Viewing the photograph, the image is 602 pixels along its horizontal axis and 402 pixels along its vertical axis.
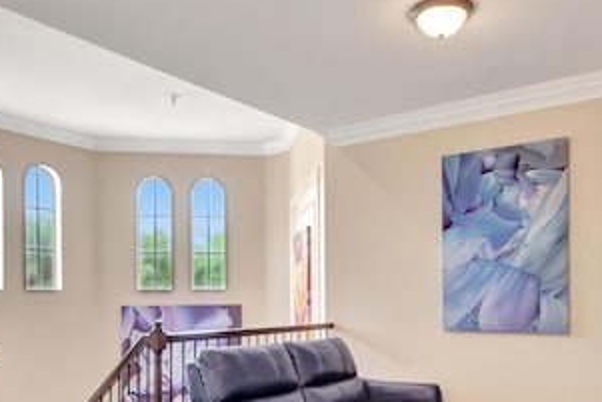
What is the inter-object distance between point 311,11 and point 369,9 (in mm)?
303

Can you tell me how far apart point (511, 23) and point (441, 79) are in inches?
35.6

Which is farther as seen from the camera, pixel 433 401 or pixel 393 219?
pixel 393 219

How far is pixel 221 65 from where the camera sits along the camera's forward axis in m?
4.02

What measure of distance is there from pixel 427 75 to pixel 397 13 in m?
0.98

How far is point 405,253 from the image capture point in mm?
5058

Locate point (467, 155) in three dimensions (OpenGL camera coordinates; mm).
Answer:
(1298, 348, -4777)

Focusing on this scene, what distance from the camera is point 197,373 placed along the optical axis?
3899 millimetres

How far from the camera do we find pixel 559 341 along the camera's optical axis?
4201 millimetres

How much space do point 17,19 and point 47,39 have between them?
378 millimetres

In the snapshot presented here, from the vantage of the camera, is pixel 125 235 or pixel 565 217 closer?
pixel 565 217

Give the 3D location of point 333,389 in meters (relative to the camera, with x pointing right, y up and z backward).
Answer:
(0.24, -1.39, -4.42)

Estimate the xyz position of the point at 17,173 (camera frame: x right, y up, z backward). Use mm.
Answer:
(-3175, 294, -7067)

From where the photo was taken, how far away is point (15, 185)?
7.03 m

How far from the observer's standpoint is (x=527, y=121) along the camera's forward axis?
4.54 meters

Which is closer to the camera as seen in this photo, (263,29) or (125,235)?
(263,29)

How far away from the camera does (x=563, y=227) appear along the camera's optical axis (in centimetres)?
425

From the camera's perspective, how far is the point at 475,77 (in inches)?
169

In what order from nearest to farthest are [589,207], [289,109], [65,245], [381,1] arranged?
[381,1] → [589,207] → [289,109] → [65,245]

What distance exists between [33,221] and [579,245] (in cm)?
584

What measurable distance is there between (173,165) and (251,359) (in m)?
4.50

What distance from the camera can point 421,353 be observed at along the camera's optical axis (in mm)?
4865

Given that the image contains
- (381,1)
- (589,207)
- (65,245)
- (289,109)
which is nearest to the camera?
(381,1)
